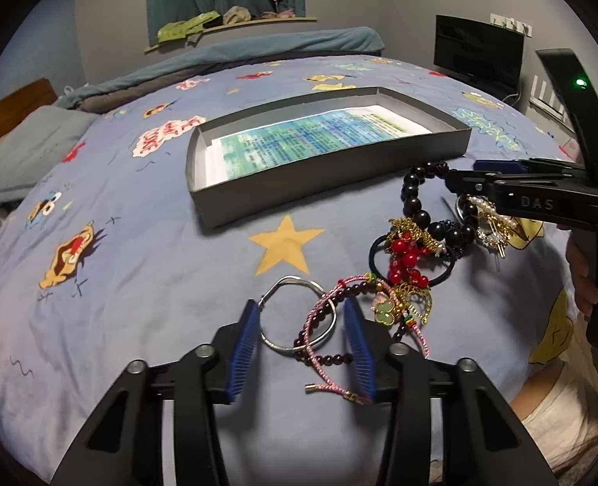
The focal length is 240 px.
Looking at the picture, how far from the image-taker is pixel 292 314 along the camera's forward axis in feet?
0.456

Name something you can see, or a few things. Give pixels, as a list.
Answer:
- silver bangle (298, 318)
- pink cord bracelet (318, 367)

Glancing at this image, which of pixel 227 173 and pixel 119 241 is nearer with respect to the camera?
pixel 119 241

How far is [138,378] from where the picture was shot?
58 mm

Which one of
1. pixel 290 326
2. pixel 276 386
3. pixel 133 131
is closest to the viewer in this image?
pixel 276 386

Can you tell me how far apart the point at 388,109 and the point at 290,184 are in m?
0.268

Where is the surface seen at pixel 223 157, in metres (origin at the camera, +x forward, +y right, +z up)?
(0.262, -0.090, 0.101)

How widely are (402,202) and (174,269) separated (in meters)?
0.183

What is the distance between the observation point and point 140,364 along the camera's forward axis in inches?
2.54

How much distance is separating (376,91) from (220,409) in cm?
43.7

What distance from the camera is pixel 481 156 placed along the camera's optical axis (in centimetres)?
21.5

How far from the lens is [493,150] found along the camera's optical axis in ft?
0.791

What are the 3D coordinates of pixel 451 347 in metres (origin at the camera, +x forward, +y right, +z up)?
(0.115, 0.093, -0.064)

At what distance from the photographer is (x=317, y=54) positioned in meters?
0.939

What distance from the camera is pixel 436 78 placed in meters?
0.585

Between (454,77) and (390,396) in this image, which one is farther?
(454,77)

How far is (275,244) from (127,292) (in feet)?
0.391

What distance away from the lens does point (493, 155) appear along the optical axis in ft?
0.722
